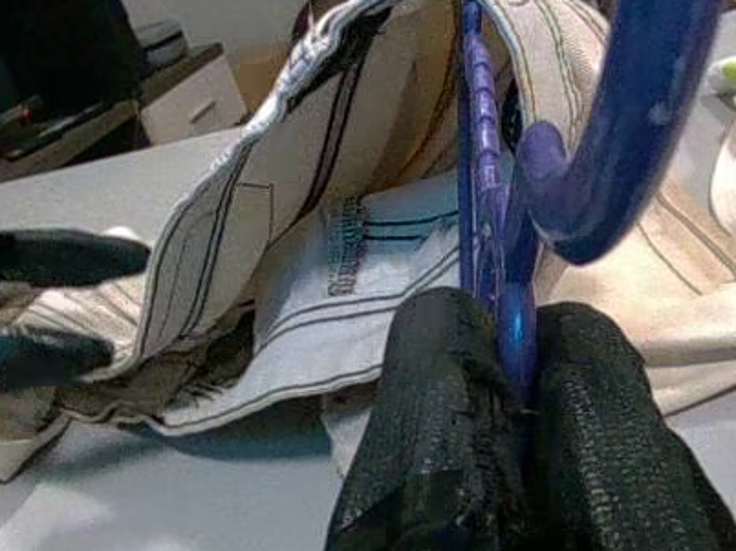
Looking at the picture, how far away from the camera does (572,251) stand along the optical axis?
0.199ft

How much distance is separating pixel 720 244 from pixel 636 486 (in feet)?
1.103

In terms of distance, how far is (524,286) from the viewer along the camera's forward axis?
8.8cm

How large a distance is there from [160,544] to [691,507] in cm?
29.6

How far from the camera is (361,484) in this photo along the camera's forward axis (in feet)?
0.212

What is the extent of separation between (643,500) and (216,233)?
0.842ft

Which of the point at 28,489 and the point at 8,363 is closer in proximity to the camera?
the point at 8,363

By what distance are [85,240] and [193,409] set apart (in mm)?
86

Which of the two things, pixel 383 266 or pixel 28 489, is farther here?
pixel 28 489

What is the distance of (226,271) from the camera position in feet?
1.038

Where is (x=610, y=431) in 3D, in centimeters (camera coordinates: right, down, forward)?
(2.1, 1.4, 6.4)

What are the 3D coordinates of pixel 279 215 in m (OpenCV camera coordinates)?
(-0.035, -0.024, 0.304)

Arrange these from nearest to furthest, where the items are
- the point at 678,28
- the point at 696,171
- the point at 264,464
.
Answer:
the point at 678,28 → the point at 264,464 → the point at 696,171

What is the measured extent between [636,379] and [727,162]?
40.2 cm

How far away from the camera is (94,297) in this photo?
0.410 m

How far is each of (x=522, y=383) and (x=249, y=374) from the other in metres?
0.228

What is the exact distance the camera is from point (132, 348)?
13.33 inches

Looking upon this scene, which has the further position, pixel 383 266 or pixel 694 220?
pixel 694 220

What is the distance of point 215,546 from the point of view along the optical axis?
11.98 inches

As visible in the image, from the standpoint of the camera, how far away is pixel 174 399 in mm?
349

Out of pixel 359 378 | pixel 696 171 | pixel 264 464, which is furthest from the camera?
pixel 696 171

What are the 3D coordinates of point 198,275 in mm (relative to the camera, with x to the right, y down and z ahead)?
(-68, 0, 311)

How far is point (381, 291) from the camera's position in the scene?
0.877 feet
